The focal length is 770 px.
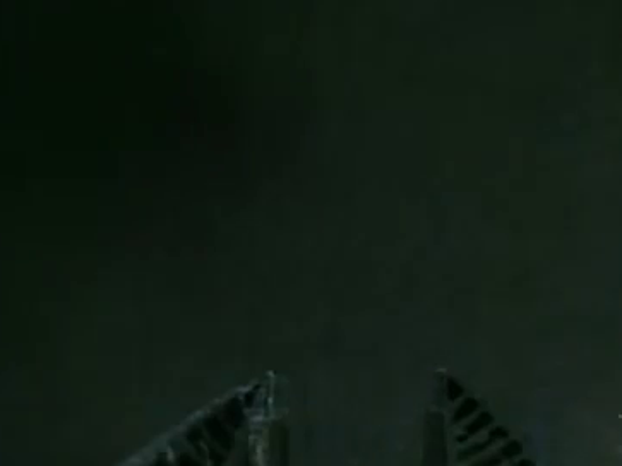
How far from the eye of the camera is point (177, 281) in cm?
21.9

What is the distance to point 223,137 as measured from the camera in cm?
22.4

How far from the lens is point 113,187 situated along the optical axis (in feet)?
0.727

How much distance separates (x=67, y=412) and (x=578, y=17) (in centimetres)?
18.5

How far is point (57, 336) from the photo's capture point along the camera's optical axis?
0.216 metres

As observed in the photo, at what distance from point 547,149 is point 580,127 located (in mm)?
12

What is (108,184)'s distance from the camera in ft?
0.727

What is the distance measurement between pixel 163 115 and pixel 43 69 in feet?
0.116

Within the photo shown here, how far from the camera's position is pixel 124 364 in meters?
0.216

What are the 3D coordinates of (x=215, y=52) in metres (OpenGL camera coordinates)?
(-0.027, 0.051, -0.226)

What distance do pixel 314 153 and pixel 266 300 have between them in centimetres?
4.5

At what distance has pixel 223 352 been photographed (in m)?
0.217

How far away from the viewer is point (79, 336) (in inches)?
8.53

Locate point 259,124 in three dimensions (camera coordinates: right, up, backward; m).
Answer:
(-0.015, 0.031, -0.225)

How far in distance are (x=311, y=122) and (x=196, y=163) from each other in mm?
35

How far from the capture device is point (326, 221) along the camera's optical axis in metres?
0.222

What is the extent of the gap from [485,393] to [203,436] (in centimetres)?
12.6

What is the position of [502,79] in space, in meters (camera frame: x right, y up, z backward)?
(0.056, 0.045, -0.228)
